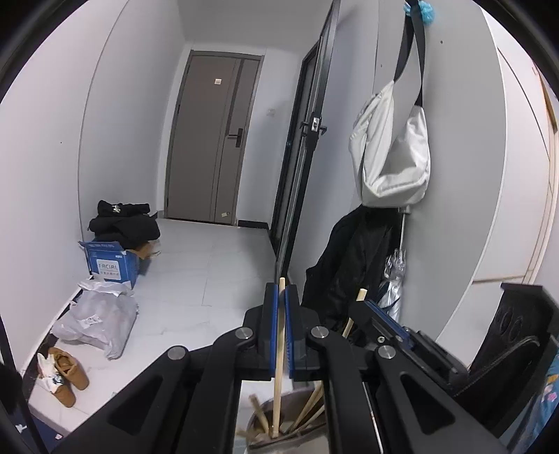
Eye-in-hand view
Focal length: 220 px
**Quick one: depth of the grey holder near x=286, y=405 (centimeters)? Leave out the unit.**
17.3

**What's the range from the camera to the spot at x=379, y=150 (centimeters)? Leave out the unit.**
39.5

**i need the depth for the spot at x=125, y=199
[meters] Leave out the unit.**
1.375

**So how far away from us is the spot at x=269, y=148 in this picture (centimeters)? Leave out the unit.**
220.0

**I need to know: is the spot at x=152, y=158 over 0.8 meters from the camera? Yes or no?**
Yes.

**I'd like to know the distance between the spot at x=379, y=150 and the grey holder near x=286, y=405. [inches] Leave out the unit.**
18.4

